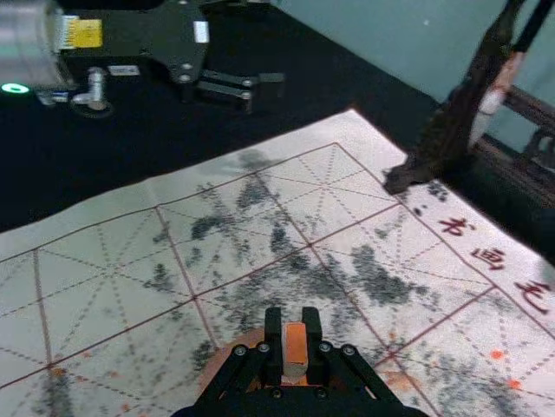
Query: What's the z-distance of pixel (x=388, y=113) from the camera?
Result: 39.7 centimetres
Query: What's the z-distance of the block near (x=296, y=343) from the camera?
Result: 14.0 centimetres
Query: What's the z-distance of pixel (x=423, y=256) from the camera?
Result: 26.7 centimetres
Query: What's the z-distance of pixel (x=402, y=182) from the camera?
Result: 30.4 centimetres
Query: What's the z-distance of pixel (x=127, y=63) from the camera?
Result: 22.6 centimetres
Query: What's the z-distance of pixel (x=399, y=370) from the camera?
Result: 21.1 centimetres
